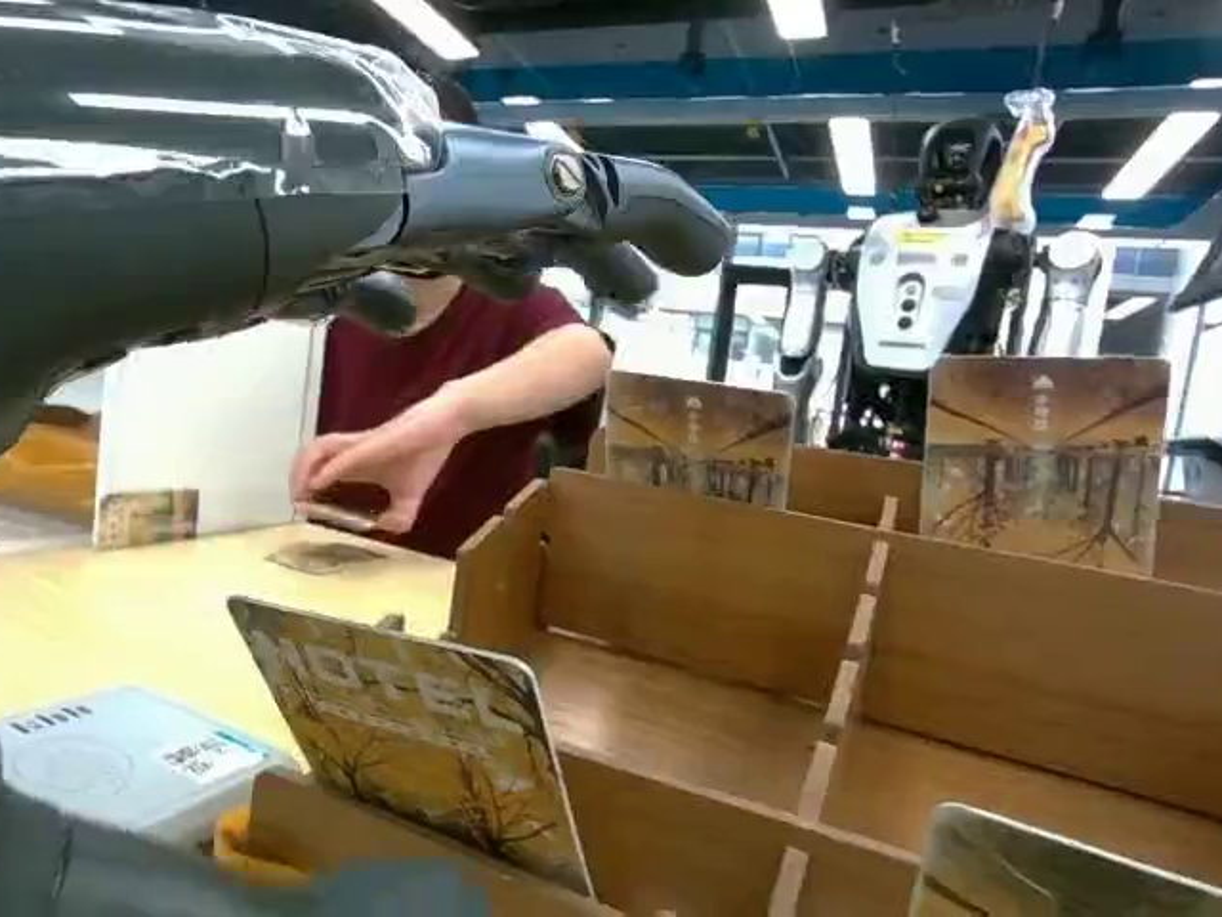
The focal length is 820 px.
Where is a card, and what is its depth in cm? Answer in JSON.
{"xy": [701, 434], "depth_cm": 22.3}
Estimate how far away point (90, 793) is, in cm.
20.5
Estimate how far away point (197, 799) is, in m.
0.21
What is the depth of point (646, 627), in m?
0.24
